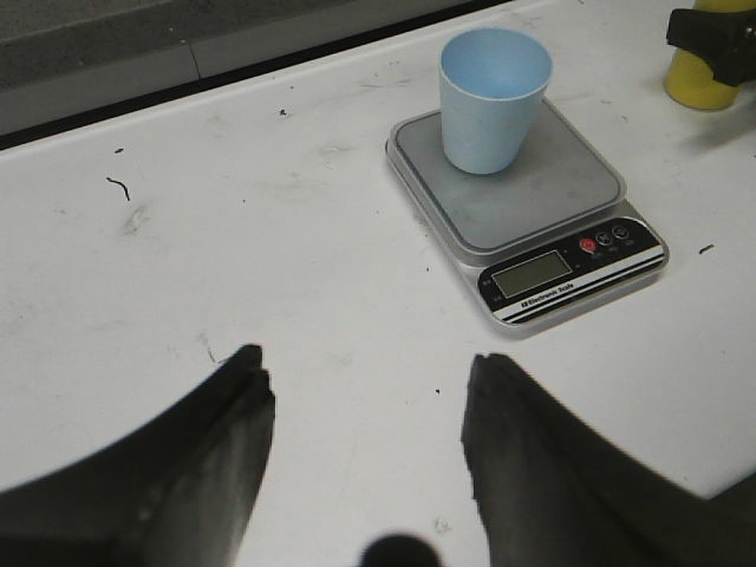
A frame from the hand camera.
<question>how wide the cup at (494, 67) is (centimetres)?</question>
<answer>My estimate is 6.4 centimetres.</answer>
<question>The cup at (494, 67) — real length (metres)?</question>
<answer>Around 0.098 metres, longest side.</answer>
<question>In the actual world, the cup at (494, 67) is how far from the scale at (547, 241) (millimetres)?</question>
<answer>132 millimetres or so.</answer>
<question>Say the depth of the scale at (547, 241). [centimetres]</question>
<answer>Approximately 42.4 centimetres.</answer>
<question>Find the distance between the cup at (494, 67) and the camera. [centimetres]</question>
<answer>About 42.1 centimetres.</answer>
